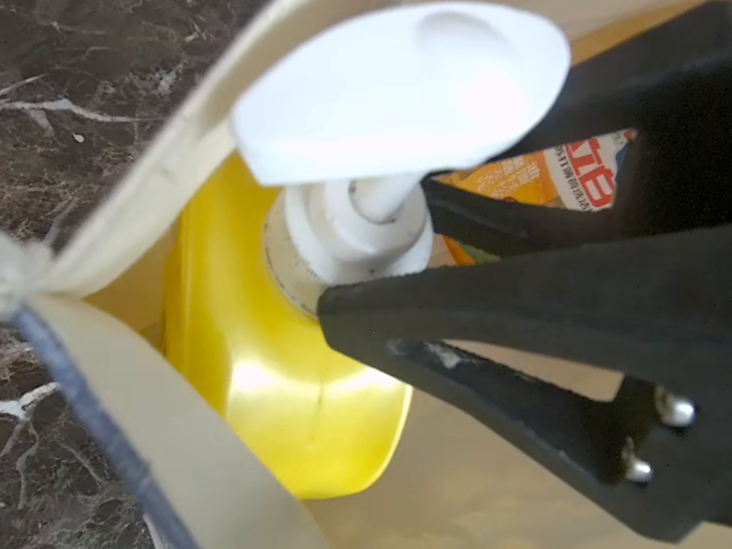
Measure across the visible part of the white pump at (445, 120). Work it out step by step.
Real size ≈ 5.0 cm
Endpoints: (284, 186), (568, 70)
Size in pixels = √((568 - 284)² + (186 - 70)²) = 307 px
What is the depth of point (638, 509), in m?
0.100
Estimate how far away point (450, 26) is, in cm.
7.7
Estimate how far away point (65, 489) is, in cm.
30.1
